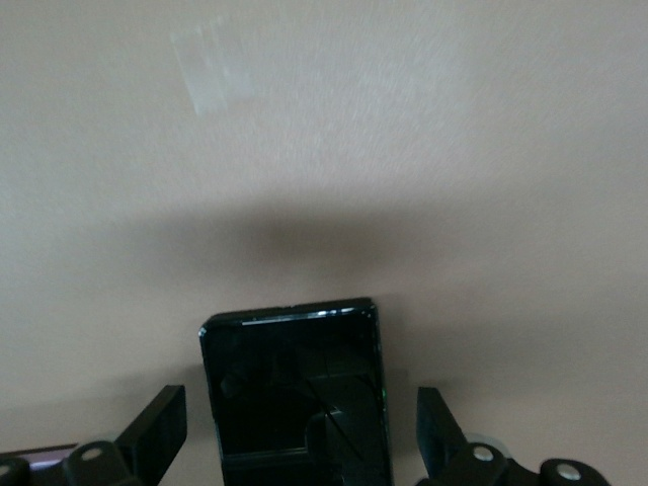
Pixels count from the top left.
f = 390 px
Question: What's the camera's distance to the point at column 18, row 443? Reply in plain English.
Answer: Around 173 mm.

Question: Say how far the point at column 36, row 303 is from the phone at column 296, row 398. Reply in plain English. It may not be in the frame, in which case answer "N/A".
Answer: About 115 mm, straight-line.

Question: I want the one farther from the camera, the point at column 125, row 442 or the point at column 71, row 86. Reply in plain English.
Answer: The farther one is the point at column 71, row 86.

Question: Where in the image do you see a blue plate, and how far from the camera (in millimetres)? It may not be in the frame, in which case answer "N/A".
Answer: N/A

